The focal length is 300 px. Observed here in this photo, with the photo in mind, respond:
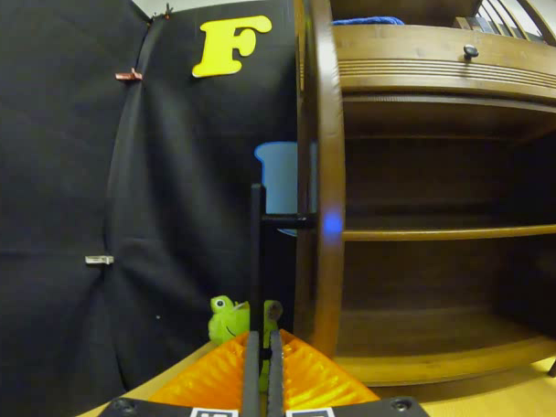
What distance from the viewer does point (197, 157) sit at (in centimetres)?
90.0

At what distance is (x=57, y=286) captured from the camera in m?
0.598

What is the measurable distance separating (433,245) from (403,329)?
0.266 m

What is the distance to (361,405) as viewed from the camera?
64mm

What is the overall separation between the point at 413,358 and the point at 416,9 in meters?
1.140

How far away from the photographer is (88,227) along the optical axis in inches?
29.21

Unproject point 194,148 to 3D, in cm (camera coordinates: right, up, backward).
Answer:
(-27.0, 21.9, -90.2)

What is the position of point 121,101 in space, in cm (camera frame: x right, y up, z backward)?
(-55.8, 42.8, -87.4)

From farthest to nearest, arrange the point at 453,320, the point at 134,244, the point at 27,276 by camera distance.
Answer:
the point at 134,244 > the point at 453,320 > the point at 27,276

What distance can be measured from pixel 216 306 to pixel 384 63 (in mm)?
584

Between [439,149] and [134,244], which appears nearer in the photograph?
[439,149]

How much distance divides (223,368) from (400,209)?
704 mm

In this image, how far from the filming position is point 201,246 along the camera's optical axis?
886 millimetres

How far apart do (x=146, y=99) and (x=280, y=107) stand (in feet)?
1.612

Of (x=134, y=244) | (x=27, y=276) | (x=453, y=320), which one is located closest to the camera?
(x=27, y=276)

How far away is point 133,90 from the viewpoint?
90.3 centimetres

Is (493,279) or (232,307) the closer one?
(232,307)

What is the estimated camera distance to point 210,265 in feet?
2.903

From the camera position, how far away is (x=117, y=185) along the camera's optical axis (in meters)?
0.849

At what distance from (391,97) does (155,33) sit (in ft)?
3.621

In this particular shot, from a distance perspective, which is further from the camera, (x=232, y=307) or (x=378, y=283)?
(x=378, y=283)

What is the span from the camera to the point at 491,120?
44.0cm

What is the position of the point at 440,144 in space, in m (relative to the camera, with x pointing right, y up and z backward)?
(0.432, 0.186, -0.673)
